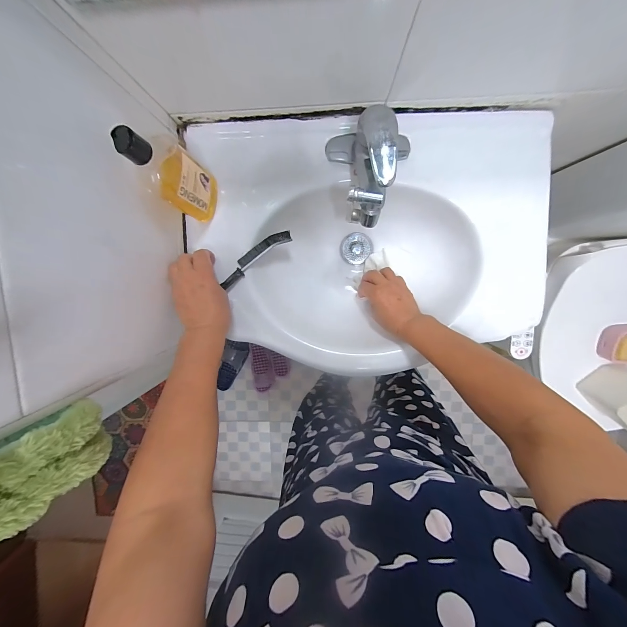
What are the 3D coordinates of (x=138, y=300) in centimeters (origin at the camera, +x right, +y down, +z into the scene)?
(-23.4, -1.7, 37.1)

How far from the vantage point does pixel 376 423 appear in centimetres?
54.3

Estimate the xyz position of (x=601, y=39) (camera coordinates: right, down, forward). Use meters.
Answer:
(0.442, -0.420, 0.425)

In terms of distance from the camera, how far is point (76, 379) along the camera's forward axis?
0.285m

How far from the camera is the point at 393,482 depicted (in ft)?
0.840

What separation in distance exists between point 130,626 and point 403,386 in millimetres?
641

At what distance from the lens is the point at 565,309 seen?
2.325ft

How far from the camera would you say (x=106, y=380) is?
312 mm

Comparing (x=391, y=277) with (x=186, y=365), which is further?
(x=391, y=277)

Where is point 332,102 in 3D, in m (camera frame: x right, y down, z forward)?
(0.029, -0.321, 0.422)

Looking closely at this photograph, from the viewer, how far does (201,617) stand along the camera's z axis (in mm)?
207

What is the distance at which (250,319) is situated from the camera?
0.476 m

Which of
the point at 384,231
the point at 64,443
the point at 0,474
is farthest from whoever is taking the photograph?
the point at 384,231

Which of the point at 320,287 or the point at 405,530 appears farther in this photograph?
the point at 320,287

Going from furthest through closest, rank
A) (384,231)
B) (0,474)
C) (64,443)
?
(384,231) > (64,443) > (0,474)

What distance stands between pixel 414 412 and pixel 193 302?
0.486 m

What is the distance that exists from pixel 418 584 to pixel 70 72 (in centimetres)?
52.1

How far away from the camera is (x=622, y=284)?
2.121 feet

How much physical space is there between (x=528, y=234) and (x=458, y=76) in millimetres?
270

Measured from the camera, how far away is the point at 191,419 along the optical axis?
0.983ft

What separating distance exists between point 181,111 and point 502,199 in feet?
1.679

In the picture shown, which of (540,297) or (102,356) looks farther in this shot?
(540,297)

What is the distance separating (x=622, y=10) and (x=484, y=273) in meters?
0.409
